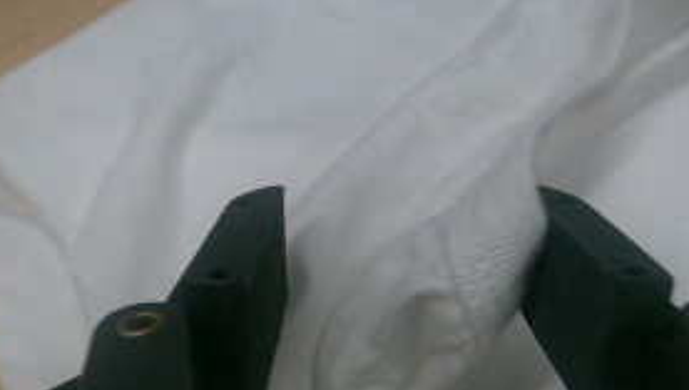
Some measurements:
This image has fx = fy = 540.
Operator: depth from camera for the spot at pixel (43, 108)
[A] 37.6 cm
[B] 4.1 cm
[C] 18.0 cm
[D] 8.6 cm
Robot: [C]
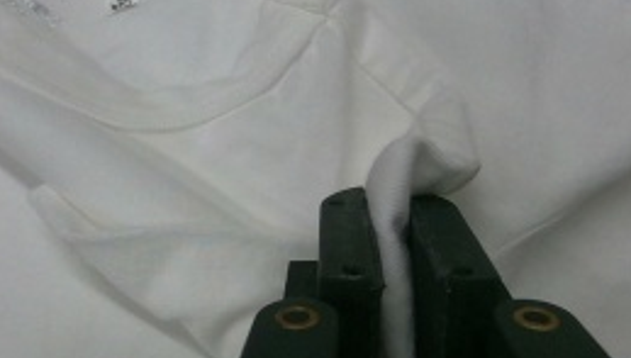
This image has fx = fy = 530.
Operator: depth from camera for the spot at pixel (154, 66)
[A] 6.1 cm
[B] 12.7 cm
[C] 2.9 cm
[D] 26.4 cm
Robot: [B]
